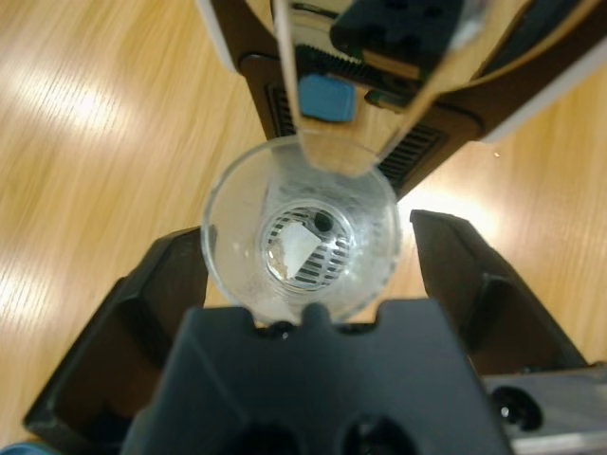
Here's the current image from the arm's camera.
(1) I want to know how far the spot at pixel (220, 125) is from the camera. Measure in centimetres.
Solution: 22.1 cm
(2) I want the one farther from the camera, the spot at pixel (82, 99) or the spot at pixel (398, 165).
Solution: the spot at pixel (82, 99)
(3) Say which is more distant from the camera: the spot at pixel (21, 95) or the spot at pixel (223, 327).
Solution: the spot at pixel (21, 95)
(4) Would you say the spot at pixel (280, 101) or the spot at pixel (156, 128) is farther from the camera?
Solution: the spot at pixel (156, 128)
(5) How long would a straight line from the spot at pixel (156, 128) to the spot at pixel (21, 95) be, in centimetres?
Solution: 12.5 cm
